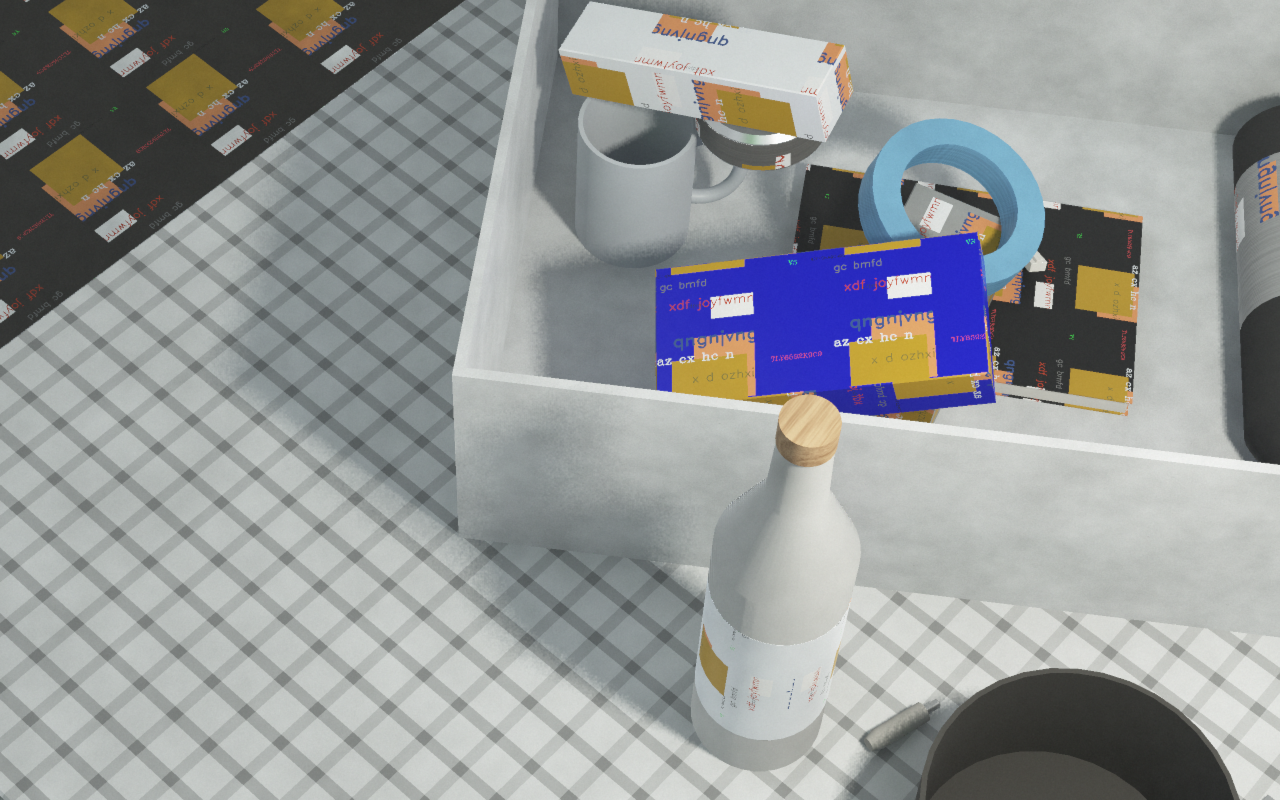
[request] Of the point at (518,242) and the bottle seen at (776,600), is the latter farther from the camera?
Options: No | Yes
[reply] No
[request] I need to know which of the point at (190,74) and the box seen at (708,70) is farther from the camera.
Options: the point at (190,74) | the box seen at (708,70)
[reply] the point at (190,74)
[request] Guess how far the point at (1210,785) is from the lens.
Options: 0.58 m | 1.24 m
[reply] 1.24 m
